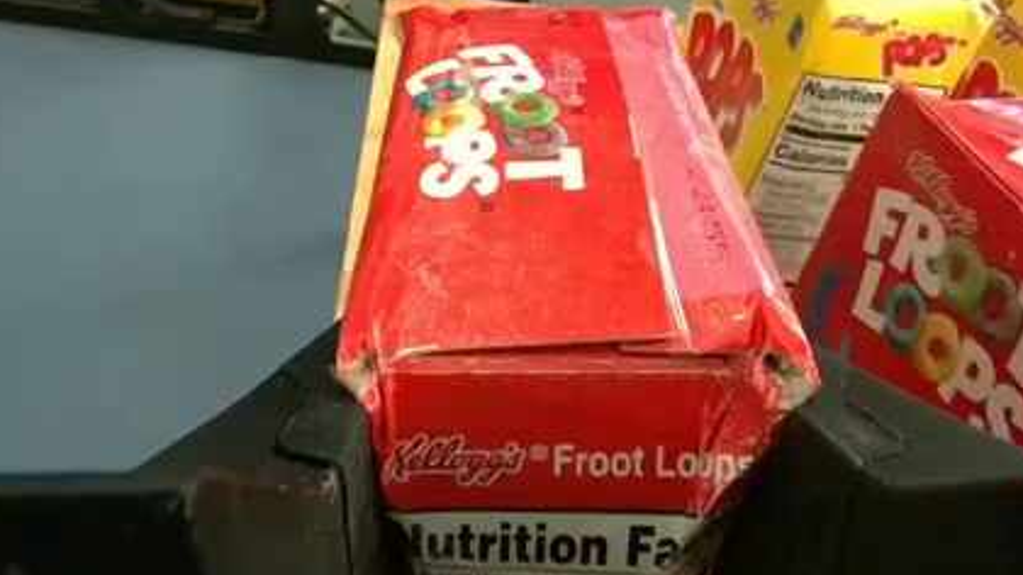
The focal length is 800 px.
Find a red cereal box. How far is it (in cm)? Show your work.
Pixel: (578, 364)
Endpoints: (347, 313), (792, 313)
Apparent size = 792 - 347 = 445 px
Physical size ≈ 4.1 cm
Depth = focal length · physical size / apparent size = 800 · 4.1 / 445 = 7.4 cm
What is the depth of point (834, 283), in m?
0.14
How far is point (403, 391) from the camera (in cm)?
6.9
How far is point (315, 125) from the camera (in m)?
0.61
